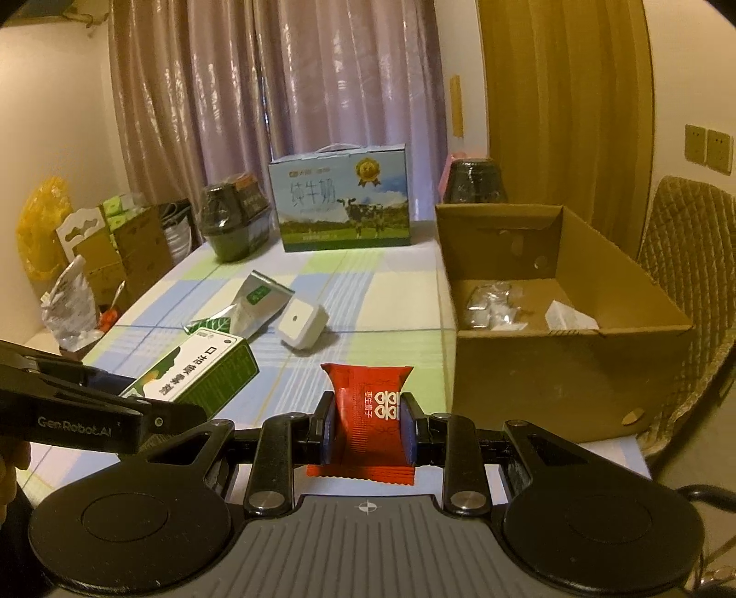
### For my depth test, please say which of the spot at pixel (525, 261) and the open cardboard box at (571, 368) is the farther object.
spot at pixel (525, 261)

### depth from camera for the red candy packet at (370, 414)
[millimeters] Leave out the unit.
131

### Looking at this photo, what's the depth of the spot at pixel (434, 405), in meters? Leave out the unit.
0.334

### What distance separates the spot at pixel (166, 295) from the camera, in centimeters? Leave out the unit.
62.1

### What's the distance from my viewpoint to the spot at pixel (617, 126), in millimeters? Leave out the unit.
594

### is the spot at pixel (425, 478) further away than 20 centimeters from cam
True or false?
true

